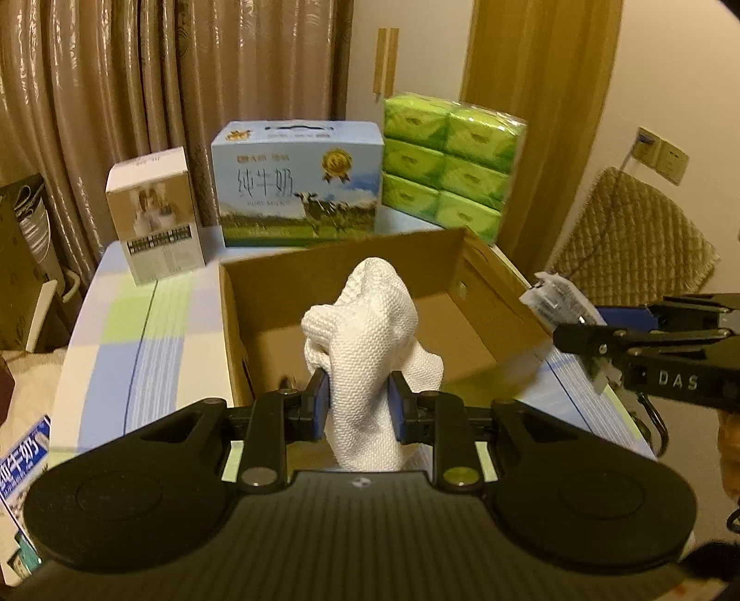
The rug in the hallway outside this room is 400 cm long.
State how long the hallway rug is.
The hallway rug is 400 cm long.
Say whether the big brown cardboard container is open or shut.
Open at the top
What is the Euclidean distance between the checked tablecloth at (138, 323) and the point at (114, 83) in inches? Leave out the unit.
44.2
distance from camera to the point at (298, 46) in inches? Leave out the unit.
42.8
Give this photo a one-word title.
Packing
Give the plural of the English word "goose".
It's "geese"
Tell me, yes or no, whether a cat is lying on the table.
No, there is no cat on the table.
